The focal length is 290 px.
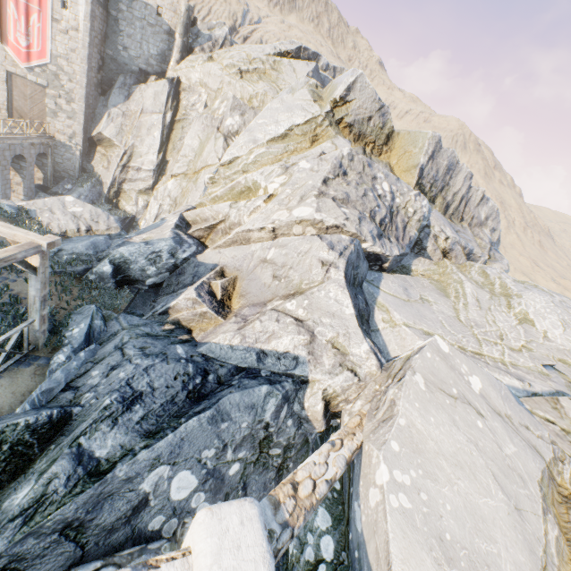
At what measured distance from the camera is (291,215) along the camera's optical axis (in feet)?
33.5

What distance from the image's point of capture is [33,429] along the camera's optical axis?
4753mm

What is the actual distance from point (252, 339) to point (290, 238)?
403cm

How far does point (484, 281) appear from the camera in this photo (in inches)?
523

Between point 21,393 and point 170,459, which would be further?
point 21,393

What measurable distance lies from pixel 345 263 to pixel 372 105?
53.9 feet

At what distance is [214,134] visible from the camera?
21543mm

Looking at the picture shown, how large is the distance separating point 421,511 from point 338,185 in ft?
35.3

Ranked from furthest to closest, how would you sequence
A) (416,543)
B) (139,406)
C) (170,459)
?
(139,406), (170,459), (416,543)

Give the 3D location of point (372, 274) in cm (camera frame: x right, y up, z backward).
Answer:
(362, 47, -1191)

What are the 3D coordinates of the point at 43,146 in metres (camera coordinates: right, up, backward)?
(-21.91, 12.59, -25.90)

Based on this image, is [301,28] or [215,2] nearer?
[215,2]

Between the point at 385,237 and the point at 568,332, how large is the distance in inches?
277

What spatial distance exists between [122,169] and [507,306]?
1209 inches

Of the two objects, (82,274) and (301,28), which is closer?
(82,274)

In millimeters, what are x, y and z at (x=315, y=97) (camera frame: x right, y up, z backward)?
(2031, 12800, -19451)

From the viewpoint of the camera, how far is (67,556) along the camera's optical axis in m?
3.80

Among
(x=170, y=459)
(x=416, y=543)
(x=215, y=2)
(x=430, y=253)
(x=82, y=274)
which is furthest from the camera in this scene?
(x=215, y=2)

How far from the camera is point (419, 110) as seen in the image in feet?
226

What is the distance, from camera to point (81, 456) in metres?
4.30

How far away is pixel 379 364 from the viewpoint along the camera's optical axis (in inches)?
245

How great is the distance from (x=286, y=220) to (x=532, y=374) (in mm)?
8516

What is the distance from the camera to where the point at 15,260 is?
18.6 feet
